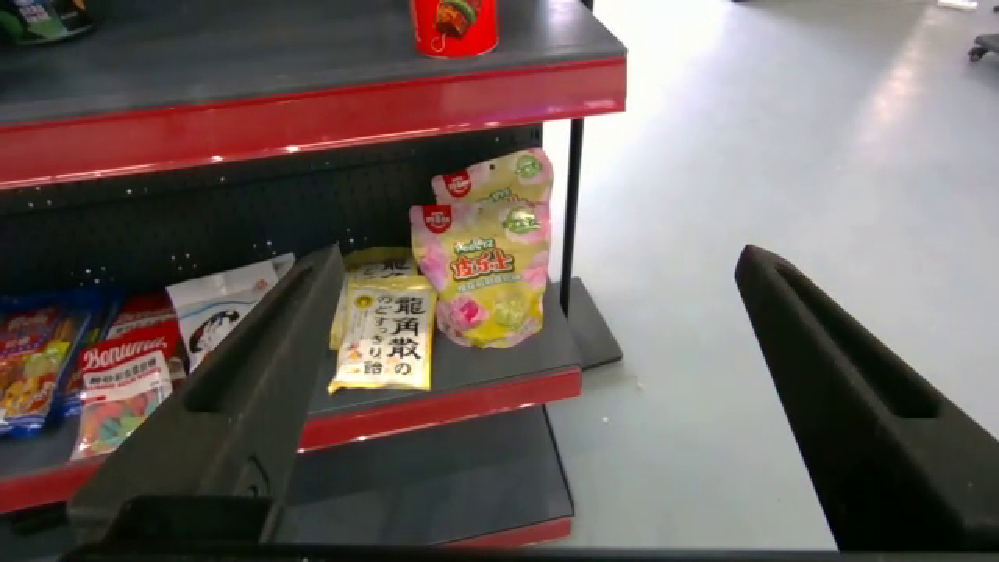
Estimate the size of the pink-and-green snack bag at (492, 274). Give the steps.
Physical size ~ 15.0 cm
Opposite edges: (429, 277), (547, 273)
Size in the image = sqrt((547 - 429)**2 + (277 - 273)**2) = 118 px
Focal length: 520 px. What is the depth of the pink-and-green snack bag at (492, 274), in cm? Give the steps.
Distance = focal length * physical size / size in the image = 520 * 15.0 / 118 = 66.1 cm
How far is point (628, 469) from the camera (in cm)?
112.0
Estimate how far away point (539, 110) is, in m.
0.384
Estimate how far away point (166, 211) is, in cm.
72.2
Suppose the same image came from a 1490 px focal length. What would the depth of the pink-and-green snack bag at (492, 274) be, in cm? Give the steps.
Distance = focal length * physical size / size in the image = 1490 * 15.0 / 118 = 189.4 cm
